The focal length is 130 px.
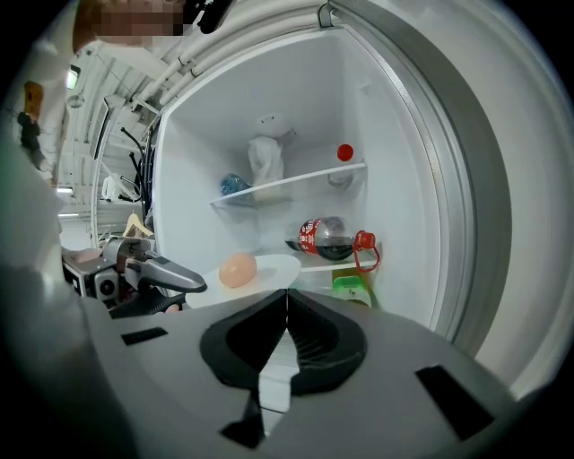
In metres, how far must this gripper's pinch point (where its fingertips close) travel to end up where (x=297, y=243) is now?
0.312

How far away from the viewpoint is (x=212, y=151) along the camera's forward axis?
1.235ft

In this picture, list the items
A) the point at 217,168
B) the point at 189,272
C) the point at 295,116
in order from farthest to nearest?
the point at 217,168, the point at 295,116, the point at 189,272

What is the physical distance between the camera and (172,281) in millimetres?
120

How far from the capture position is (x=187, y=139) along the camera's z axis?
0.940ft

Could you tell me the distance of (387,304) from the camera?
21.2cm

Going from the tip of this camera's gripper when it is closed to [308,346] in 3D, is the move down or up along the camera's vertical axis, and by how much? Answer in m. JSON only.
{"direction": "down", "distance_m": 0.030}

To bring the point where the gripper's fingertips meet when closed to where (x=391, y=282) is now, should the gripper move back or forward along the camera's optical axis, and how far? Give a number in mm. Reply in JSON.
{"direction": "forward", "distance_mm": 96}

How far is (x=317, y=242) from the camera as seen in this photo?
297mm

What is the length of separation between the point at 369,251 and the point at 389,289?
95 millimetres

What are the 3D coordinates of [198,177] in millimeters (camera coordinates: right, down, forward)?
(-249, -140, 327)

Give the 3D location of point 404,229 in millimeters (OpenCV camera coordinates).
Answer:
(164, 2, 157)

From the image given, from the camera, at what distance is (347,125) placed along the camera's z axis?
0.287 metres

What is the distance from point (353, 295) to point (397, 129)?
0.308 metres

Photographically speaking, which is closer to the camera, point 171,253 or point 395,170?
point 395,170

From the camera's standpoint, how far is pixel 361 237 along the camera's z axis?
0.232 m

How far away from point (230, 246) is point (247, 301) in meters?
0.385

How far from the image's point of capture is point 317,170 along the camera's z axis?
53.9cm

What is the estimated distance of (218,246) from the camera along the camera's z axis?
377 mm

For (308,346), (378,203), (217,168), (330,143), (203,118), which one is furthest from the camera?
(330,143)

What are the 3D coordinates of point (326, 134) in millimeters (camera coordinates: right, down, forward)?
(142, -343, 427)

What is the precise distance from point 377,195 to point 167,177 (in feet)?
1.474

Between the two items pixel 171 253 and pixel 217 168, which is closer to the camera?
pixel 171 253

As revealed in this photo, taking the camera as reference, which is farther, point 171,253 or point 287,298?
point 171,253

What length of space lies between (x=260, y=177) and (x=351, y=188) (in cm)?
29.4

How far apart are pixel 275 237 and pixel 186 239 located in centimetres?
38.7

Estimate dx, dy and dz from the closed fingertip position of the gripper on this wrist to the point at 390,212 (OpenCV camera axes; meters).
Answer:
(0.175, -0.078, 0.084)
